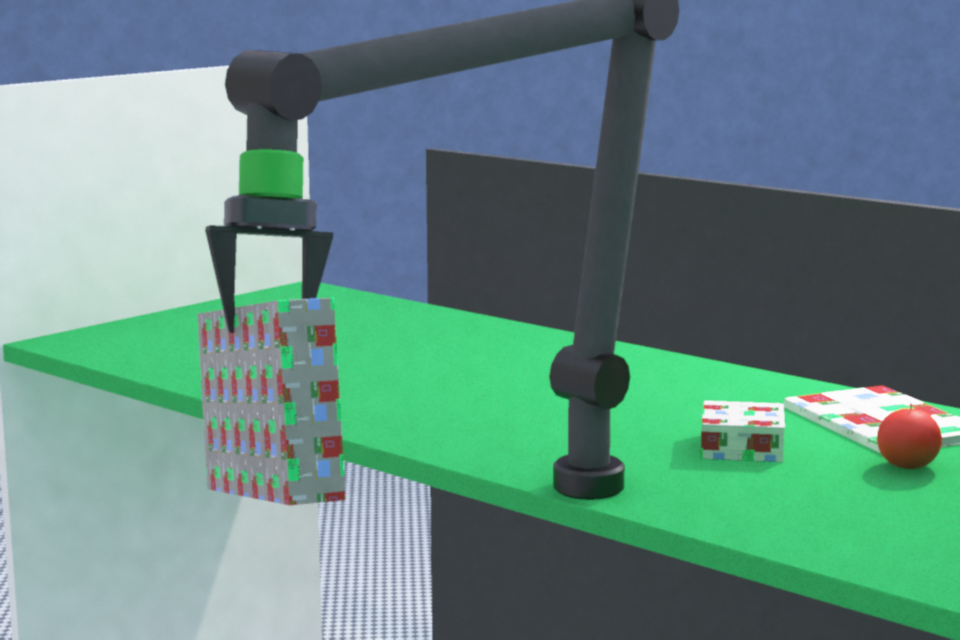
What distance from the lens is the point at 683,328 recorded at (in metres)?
3.203

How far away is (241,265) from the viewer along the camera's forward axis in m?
3.216

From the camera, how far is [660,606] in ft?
11.017

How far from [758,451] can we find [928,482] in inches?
8.54

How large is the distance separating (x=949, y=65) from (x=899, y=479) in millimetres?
3778

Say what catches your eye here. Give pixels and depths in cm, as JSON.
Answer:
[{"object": "book", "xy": [867, 413], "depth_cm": 238.1}]

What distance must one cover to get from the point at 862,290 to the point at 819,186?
109.62 inches

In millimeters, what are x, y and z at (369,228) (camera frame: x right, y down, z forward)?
(-349, -289, 5425)

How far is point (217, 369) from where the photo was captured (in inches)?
69.71

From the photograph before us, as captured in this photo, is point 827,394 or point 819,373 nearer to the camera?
point 827,394

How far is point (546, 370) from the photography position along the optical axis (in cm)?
267.0

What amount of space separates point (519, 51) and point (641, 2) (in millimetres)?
184

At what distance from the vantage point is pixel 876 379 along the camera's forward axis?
9.661ft

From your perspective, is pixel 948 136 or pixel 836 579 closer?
pixel 836 579

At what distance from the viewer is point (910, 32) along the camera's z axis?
558.5 cm

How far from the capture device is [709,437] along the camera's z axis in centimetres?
222.1

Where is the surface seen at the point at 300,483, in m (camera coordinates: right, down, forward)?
(-0.164, 0.150, 1.571)
